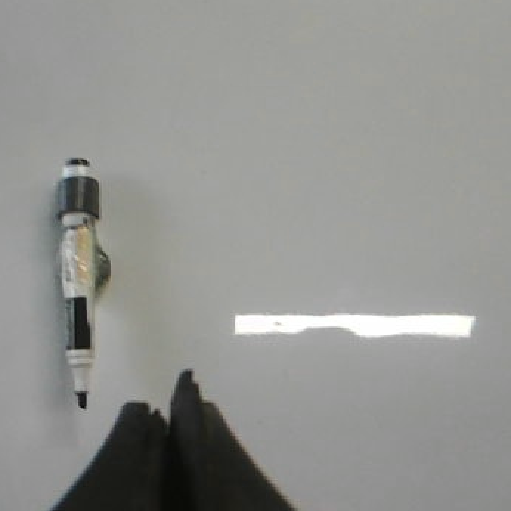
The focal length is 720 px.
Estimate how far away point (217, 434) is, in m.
0.108
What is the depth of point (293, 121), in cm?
42.1
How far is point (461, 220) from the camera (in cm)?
41.0
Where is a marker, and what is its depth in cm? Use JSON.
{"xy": [84, 263], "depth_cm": 38.7}
